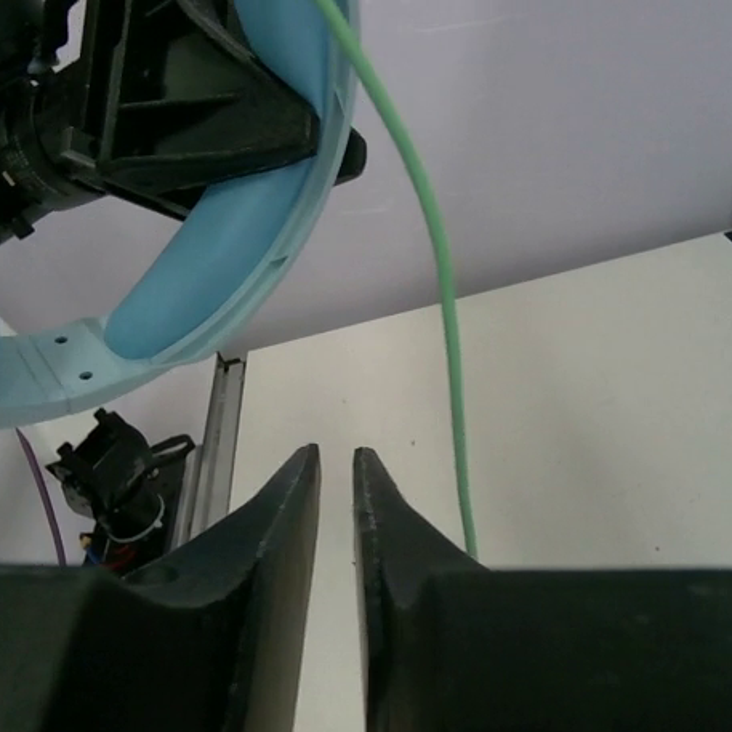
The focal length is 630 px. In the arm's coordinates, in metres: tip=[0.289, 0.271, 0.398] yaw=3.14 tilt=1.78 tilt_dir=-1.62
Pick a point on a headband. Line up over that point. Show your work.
Headband: at (250, 209)
Going straight down, the gripper lands: below the picture
Offset right in the picture: about -0.025 m
Offset up in the picture: about 0.092 m
Picture right, in the arm's axes = (cos(yaw), sin(yaw)) = (cos(3.14), sin(3.14)) = (-1.000, 0.002)
Picture up, in the arm's axes = (-sin(yaw), cos(yaw)) = (-0.002, -1.000)
Move = offset right * picture right + offset up * picture up = -0.025 * (-1.000, 0.002) + 0.092 * (-0.002, -1.000) = (0.025, -0.092) m
Goal = tip + move = (0.289, 0.271) + (0.025, -0.092) = (0.314, 0.179) m
Length of the move = sqrt(0.025^2 + (-0.092)^2) = 0.095 m
Lined up to begin with (within 0.02 m)? 0.095 >= 0.02, so no
